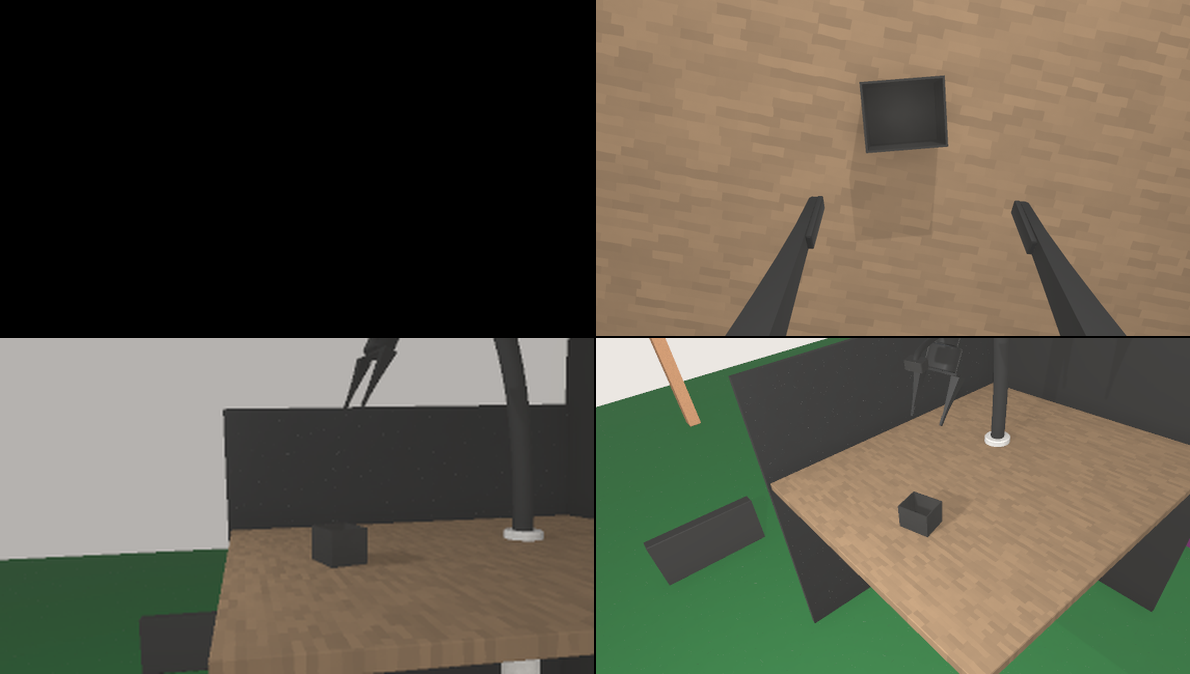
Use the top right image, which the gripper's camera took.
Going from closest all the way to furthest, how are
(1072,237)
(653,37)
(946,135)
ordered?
(946,135)
(653,37)
(1072,237)

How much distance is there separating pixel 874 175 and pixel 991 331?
29.6 cm

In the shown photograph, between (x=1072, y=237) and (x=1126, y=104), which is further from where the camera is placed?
(x=1072, y=237)

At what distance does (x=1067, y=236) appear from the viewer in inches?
18.81

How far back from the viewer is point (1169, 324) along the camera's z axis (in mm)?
505

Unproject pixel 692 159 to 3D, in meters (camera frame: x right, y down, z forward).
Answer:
(-0.269, -0.012, 0.449)

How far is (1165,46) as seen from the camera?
434 millimetres

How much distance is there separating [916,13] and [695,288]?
1.605ft

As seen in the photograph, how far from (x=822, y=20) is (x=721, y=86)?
15.7 centimetres

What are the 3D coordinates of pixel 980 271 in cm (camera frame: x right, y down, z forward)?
(12.8, 15.0, 48.5)

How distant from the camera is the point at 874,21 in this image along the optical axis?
42.3cm

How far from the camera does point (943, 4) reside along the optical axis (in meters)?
0.421

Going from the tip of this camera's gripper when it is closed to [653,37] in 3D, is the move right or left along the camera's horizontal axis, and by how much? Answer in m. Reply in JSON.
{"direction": "left", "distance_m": 0.314}

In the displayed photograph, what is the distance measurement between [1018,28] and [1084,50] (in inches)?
3.62

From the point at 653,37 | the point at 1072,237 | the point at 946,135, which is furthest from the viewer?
the point at 1072,237

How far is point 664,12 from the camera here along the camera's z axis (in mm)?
416

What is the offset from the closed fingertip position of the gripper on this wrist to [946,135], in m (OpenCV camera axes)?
(0.050, -0.052, 0.232)

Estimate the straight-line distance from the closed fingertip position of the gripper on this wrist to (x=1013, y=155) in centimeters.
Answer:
34.9

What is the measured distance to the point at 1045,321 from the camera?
1.642ft

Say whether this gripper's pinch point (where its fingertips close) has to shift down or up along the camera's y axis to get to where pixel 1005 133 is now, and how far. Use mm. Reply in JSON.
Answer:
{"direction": "up", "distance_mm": 62}

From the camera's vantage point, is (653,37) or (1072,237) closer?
(653,37)

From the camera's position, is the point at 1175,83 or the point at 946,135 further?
the point at 1175,83

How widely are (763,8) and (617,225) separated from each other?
358 millimetres

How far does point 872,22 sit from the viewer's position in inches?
16.65

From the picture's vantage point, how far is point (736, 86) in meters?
0.433

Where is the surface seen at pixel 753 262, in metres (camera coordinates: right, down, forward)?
(-0.200, 0.136, 0.476)

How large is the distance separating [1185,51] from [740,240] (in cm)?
65.0
